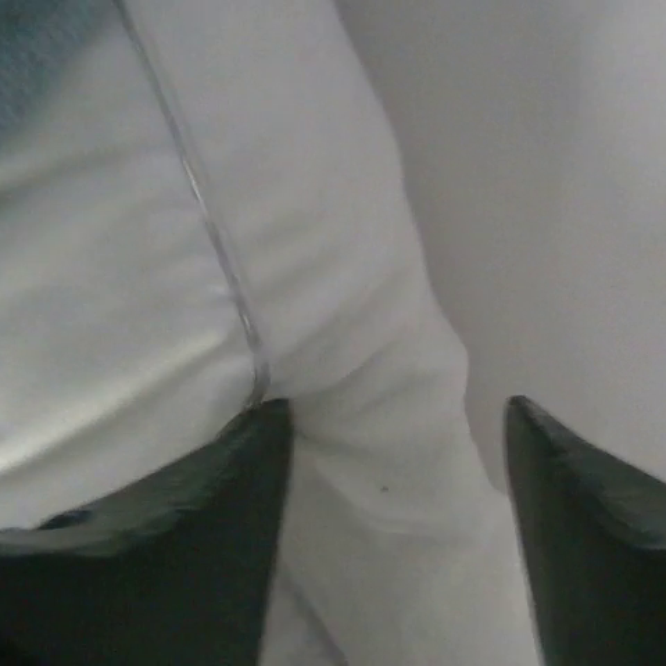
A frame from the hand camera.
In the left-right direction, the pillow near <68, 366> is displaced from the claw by 2.9 in to the left.
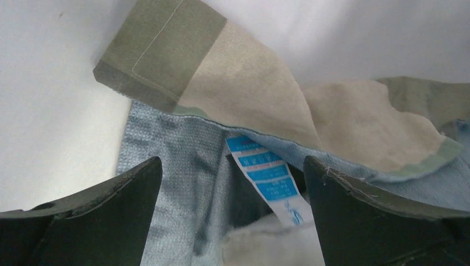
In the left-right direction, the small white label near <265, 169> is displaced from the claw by 1.0 in to the right.
